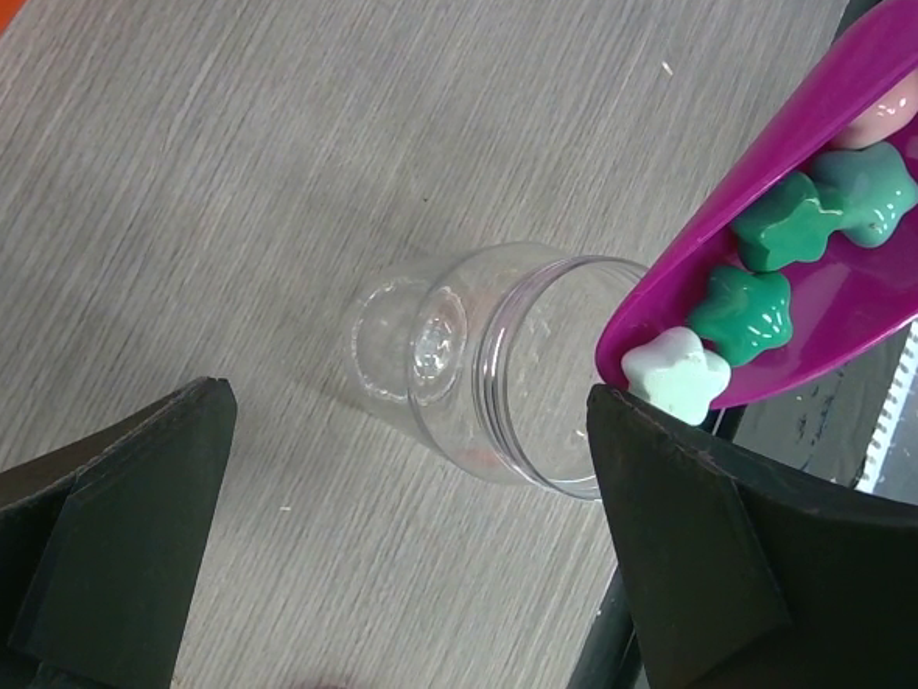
Distance from the end of the fingers to the pale pink candy near [895, 109], please. In inches, please. -> 4.9 inches
Tell me how much farther the gripper must advance to line up with the purple scoop near [853, 296]. In inches, please. -> 0.4 inches
left or right of the gripper, the purple scoop near [853, 296]? -> right
